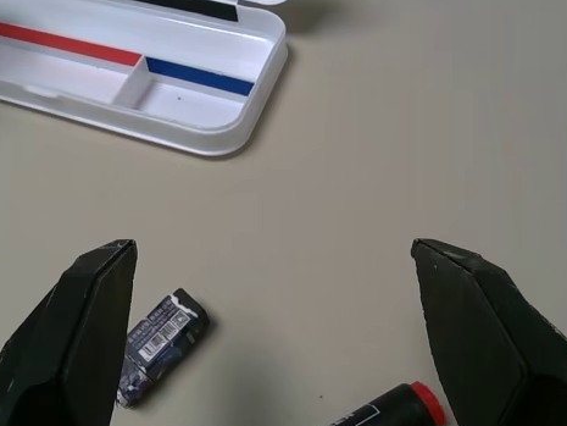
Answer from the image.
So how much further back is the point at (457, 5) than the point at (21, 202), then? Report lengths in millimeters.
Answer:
74 mm more distance.
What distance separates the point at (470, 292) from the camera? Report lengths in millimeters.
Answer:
98 mm.
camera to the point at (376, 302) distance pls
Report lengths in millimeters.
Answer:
Roughly 185 mm.
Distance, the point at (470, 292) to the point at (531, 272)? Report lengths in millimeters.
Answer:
The distance is about 112 mm.
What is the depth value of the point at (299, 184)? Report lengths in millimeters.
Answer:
Depth: 212 mm.
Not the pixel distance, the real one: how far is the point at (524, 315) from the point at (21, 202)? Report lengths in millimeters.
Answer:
That's roughly 197 mm.
